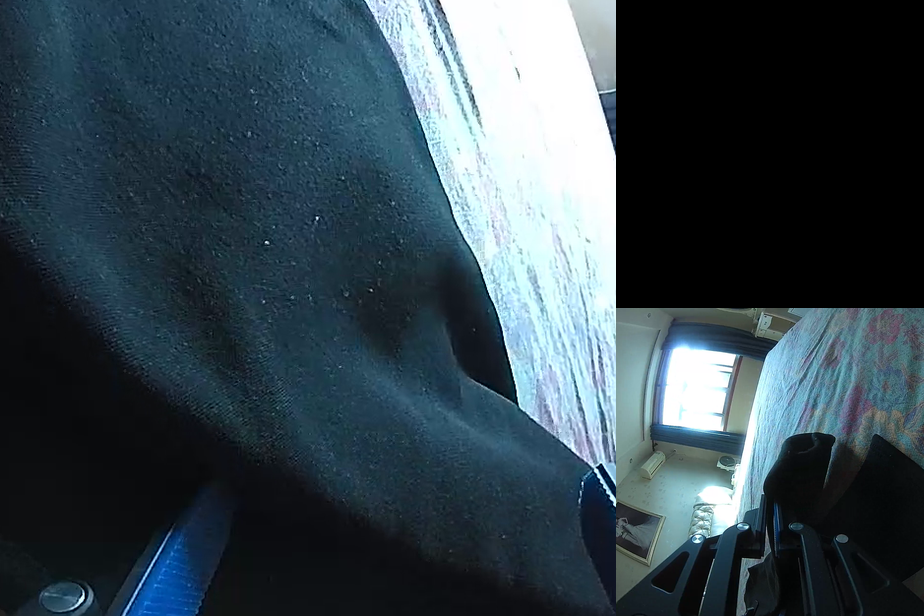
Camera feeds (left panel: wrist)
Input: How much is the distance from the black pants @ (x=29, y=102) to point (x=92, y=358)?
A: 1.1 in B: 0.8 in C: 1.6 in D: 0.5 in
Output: C: 1.6 in
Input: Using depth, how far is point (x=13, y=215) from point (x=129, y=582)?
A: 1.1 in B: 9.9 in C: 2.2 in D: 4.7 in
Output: C: 2.2 in
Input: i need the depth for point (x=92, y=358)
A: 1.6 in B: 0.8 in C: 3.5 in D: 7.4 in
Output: C: 3.5 in
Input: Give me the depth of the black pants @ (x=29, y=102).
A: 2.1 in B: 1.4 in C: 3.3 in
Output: C: 3.3 in
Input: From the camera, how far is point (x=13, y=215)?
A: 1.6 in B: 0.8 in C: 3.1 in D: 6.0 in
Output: C: 3.1 in
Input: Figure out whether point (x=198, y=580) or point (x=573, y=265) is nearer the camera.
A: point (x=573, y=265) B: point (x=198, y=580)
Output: B: point (x=198, y=580)
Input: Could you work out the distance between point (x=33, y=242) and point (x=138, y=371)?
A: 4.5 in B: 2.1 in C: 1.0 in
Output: C: 1.0 in
